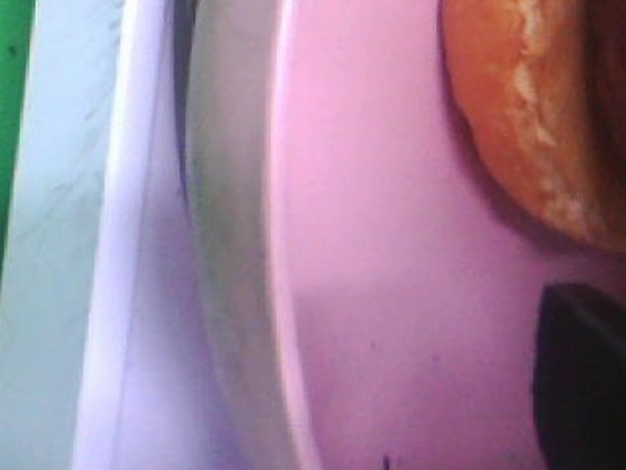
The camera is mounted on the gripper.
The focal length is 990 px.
Query: Going by depth from the camera, is the surface at [328, 200] the nearer one relative to the surface at [482, 395]? (yes/no)
Result: Yes
Query: From the viewpoint of this shot, is the surface at [212, 72] under 53 mm away? (yes/no)
Result: No
Query: From where this photo was taken, how far away is the surface at [208, 220]? I need it in mm.
Result: 138 mm
Query: Say which is nearer to the lens: the surface at [253, 401] or the surface at [599, 330].
Result: The surface at [599, 330]
Query: Can you measure the surface at [208, 220] to the surface at [417, 386]? I need it in mm.
Result: 82 mm
Query: Can you tell if the surface at [417, 386] is more than 270 mm away from the camera? (yes/no)
Result: No
Query: Judging from the image, how far is the surface at [599, 330] from the surface at [253, 401]? I need it in mm.
Result: 51 mm
